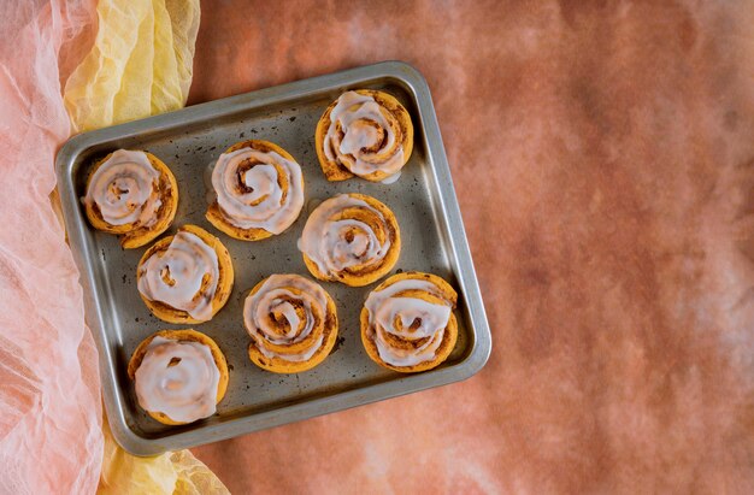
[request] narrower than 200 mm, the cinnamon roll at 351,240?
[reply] Yep.
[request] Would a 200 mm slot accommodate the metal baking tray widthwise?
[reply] Nope.
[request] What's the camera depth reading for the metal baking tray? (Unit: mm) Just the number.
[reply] 806
